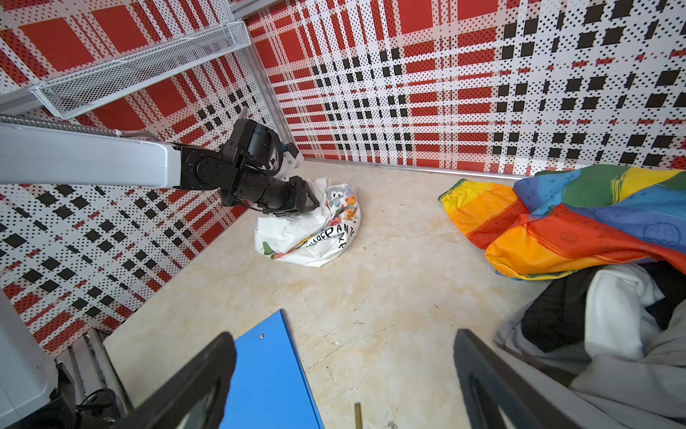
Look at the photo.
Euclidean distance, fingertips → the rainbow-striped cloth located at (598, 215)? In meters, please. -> Distance is 0.328 meters.
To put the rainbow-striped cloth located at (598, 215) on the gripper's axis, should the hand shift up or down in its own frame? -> Move the gripper down.
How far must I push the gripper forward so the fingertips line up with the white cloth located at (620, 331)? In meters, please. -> 0.098 meters.
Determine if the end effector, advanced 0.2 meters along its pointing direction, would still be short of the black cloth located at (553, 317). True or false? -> False
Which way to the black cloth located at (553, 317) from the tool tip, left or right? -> My answer: right.
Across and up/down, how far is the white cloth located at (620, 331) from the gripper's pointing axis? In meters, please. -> The alignment correction needed for the white cloth located at (620, 331) in the end effector's frame is 0.274 meters right and 0.122 meters down.
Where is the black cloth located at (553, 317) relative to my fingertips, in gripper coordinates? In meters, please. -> Shift 0.249 meters right, 0.150 meters down and 0.138 meters forward.
